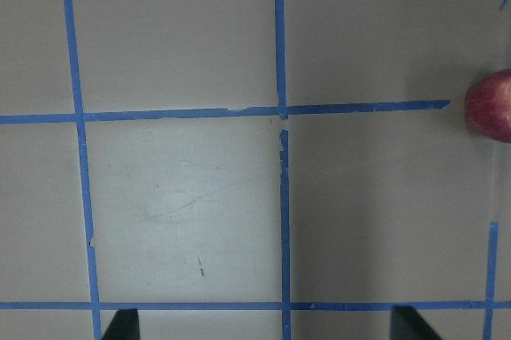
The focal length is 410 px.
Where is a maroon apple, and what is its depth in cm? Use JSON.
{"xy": [488, 101], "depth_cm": 41.6}
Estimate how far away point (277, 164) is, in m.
0.47
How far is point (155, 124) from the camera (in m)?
0.48
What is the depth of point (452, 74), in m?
0.45
